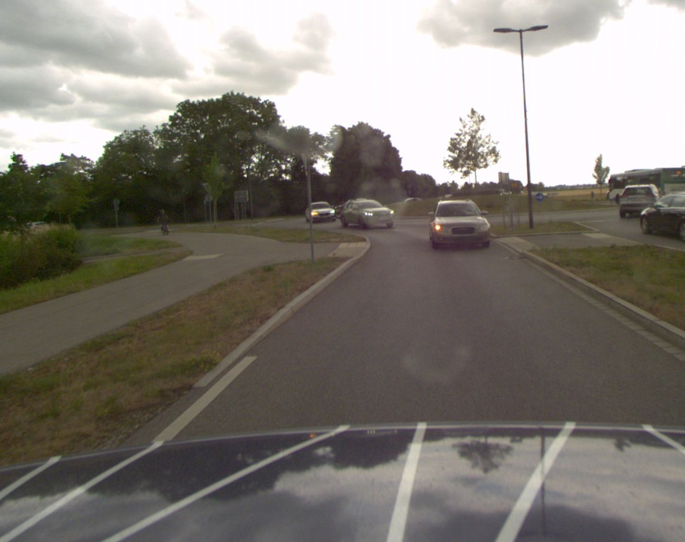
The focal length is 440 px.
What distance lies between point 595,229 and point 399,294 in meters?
12.9

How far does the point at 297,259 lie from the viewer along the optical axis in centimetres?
1307

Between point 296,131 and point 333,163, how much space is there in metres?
10.8

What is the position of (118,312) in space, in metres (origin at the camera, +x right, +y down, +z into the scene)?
(-3.65, 0.62, 8.40)

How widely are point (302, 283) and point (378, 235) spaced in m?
11.3

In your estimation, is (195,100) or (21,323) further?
(195,100)

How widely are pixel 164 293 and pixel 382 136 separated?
213 feet

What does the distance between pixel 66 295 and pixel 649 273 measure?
1168cm

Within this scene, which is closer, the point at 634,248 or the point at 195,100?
the point at 634,248

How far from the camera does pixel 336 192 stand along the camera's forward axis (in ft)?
201

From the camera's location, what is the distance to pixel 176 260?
15.4m

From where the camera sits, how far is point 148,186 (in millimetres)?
62029

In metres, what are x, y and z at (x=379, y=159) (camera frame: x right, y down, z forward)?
(6.04, -17.60, 68.20)

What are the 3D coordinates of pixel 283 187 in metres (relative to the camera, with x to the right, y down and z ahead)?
(-7.71, -11.70, 62.25)

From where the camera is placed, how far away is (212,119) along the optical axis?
55.2 m

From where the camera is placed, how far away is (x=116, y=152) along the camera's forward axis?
69.9 meters

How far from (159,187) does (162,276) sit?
180 ft

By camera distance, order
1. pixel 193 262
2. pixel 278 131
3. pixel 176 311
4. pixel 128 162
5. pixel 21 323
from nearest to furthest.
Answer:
pixel 176 311
pixel 21 323
pixel 193 262
pixel 278 131
pixel 128 162

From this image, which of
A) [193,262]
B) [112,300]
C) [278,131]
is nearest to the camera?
[112,300]

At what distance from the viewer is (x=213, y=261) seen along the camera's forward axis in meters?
14.6

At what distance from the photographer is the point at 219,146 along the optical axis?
178ft

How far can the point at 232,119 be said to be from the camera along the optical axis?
54655 mm

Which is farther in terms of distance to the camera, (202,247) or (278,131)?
(278,131)
